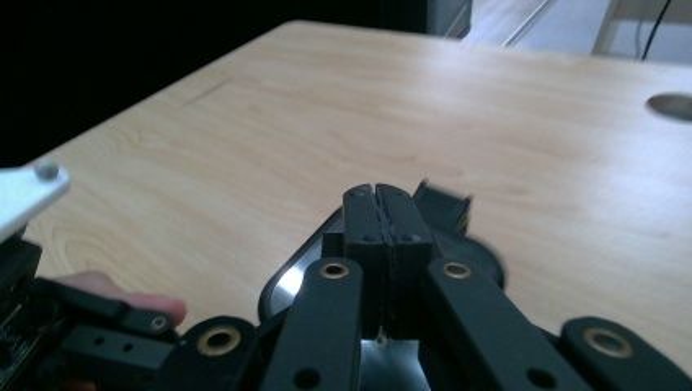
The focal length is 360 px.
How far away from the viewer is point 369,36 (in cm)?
52.0

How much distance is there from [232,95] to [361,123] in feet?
0.61

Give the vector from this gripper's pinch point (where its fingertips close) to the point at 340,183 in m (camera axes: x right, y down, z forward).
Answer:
(-0.013, -0.016, 0.184)

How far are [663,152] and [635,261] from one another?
119 mm

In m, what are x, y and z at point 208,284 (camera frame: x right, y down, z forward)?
(-0.093, 0.061, 0.240)

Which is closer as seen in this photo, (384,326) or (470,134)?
(384,326)

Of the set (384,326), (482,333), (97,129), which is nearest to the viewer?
(482,333)

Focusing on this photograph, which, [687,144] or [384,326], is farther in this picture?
[687,144]

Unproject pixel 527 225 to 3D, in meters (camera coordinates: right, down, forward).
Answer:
(0.124, 0.021, 0.239)

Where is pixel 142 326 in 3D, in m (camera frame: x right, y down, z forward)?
(-0.076, 0.049, 0.132)

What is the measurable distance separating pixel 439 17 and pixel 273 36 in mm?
1169

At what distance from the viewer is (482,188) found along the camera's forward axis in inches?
10.61

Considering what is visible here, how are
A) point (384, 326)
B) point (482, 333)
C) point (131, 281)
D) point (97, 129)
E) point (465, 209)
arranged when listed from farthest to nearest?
1. point (97, 129)
2. point (131, 281)
3. point (465, 209)
4. point (384, 326)
5. point (482, 333)

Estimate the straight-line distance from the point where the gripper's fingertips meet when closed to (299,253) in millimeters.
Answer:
47

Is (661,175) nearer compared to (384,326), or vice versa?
(384,326)

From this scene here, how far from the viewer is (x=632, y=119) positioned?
303 millimetres

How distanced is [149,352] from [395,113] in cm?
30.0

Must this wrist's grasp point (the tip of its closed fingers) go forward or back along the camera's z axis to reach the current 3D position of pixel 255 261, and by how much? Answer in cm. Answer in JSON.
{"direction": "forward", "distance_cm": 13.7}

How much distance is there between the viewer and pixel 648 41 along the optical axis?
1.12m

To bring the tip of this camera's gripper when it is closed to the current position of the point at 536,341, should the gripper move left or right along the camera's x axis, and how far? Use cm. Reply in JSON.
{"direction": "right", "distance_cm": 2.0}

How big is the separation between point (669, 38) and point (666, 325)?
149.4 cm

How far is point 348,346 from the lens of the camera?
52 millimetres

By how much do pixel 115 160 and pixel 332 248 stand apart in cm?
37.4

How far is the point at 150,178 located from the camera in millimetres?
339

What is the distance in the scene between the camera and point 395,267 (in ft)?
0.25

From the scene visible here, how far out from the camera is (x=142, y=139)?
0.40 m

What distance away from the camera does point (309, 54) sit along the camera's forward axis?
501mm
